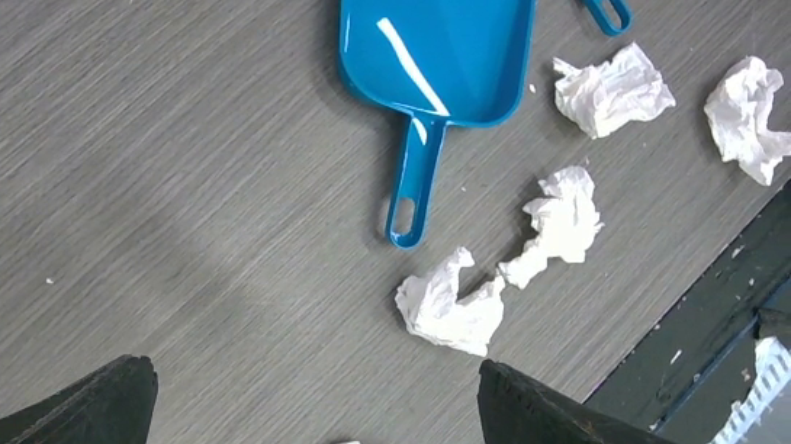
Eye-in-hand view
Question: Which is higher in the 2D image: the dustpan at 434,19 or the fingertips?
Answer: The dustpan at 434,19 is higher in the 2D image.

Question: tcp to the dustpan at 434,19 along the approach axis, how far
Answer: Estimated 25.5 centimeters.

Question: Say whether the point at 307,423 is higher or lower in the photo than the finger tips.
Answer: In the photo, the point at 307,423 appears lower than the finger tips.

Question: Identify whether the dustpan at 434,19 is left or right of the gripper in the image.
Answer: Should be right.

